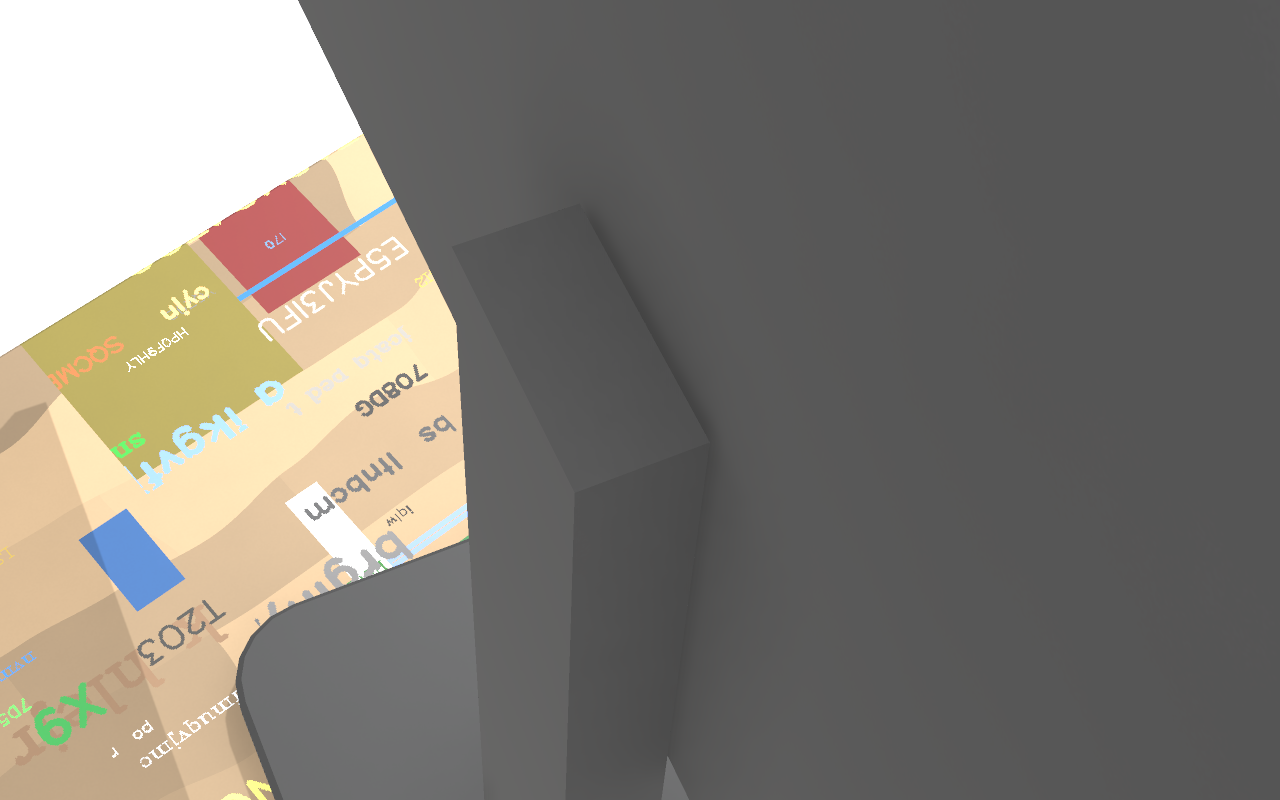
1. Which is closer to the camera if you compare pixel (368,665) and pixel (710,464)?
Pixel (710,464)
2. Find the distance between pixel (686,309) and pixel (710,464). Round it. Spell it out.
Three centimetres
3. Tell me if pixel (686,309) is farther away than pixel (352,685).
No
4. From where the camera is, is pixel (853,783) the more distant one compared to pixel (345,479)?
No
5. Tell me the distance from the viewpoint to pixel (529,786). Round it. Spell it out.
Fifty-one centimetres
